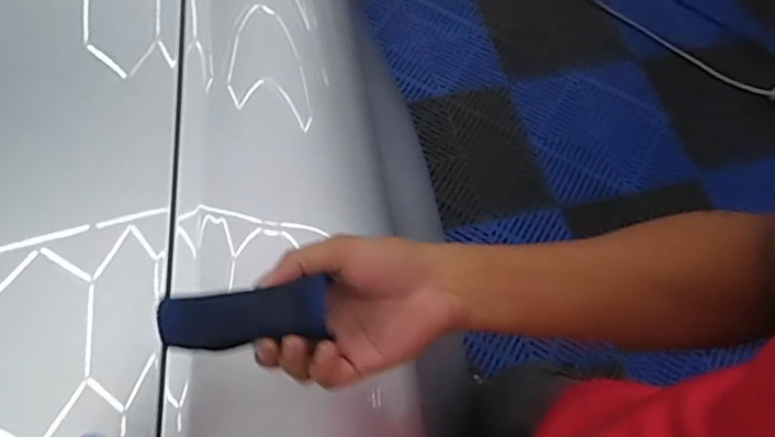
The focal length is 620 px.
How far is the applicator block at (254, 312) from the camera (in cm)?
36.3
